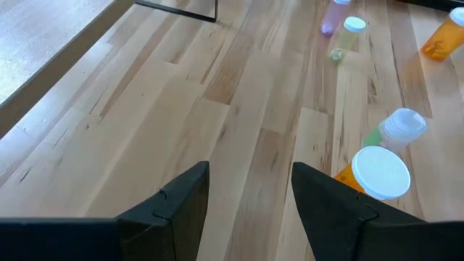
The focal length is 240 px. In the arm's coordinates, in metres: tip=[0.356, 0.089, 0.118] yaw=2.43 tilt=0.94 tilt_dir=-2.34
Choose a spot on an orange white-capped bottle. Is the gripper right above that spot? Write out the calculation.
Orange white-capped bottle: at (377, 176)
Going straight down, the gripper lands at: (235, 231)
Offset right in the picture ≈ 0.110 m
Offset up in the picture ≈ 0.030 m
Picture right, in the arm's axes = (cos(yaw), sin(yaw)) = (cos(2.43), sin(2.43)) = (-0.757, 0.653)
Picture up, in the arm's axes = (-sin(yaw), cos(yaw)) = (-0.653, -0.757)
Move = offset right * picture right + offset up * picture up = 0.110 * (-0.757, 0.653) + 0.030 * (-0.653, -0.757) = (-0.103, 0.049) m
Goal = tip + move = (0.356, 0.089) + (-0.103, 0.049) = (0.253, 0.138) m
Distance to move = sqrt((-0.103)^2 + 0.049^2) = 0.114 m
Lined up (within 0.02 m)? 0.114 >= 0.02, so no
